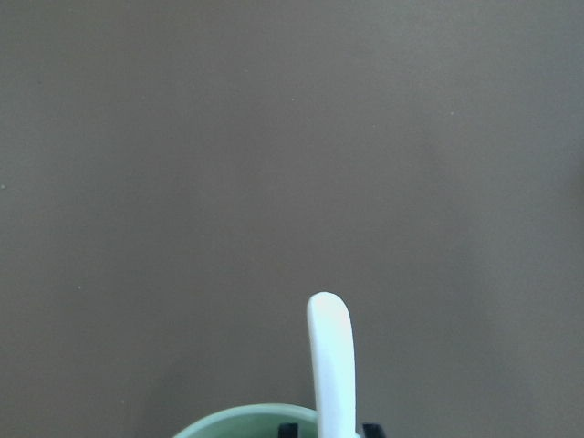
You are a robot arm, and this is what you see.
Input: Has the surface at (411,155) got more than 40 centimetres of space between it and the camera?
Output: no
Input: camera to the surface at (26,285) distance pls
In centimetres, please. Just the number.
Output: 27.3
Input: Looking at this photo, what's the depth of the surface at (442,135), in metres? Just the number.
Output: 0.240
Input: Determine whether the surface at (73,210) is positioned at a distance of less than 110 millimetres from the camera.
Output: no
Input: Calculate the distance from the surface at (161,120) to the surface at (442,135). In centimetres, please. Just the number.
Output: 17.5
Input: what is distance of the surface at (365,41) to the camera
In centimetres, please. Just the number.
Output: 25.9
